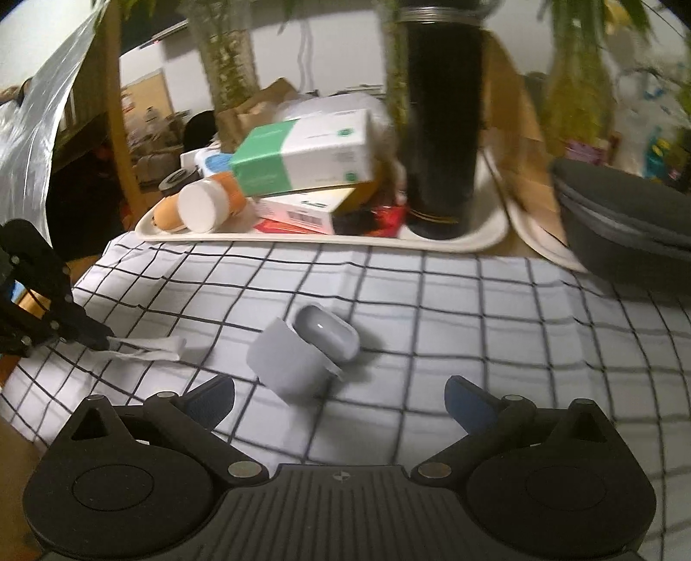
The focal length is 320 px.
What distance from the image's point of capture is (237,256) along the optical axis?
298mm

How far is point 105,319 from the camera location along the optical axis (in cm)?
25.7

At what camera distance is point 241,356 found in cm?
21.6

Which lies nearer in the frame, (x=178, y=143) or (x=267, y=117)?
(x=267, y=117)

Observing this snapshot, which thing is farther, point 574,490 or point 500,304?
point 500,304

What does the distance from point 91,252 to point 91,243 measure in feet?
0.058

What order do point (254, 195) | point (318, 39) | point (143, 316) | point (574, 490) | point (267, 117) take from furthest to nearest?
point (318, 39) > point (267, 117) > point (254, 195) > point (143, 316) > point (574, 490)

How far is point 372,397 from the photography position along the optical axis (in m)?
0.184

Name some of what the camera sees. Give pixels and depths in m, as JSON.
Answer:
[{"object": "white cap", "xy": [207, 205], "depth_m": 0.291}, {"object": "strip", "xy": [147, 348], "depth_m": 0.229}]

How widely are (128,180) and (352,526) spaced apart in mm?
752

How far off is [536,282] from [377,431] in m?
0.175

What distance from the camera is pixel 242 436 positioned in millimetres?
174

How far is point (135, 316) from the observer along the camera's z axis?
258mm

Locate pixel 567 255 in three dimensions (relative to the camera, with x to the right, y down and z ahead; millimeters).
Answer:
(202, -40, 238)

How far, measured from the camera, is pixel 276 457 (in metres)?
0.164

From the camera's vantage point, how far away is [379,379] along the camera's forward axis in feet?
0.631

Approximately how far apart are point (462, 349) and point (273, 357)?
12.0 centimetres

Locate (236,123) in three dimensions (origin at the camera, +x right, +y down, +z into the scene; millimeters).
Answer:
(-152, -253, 399)
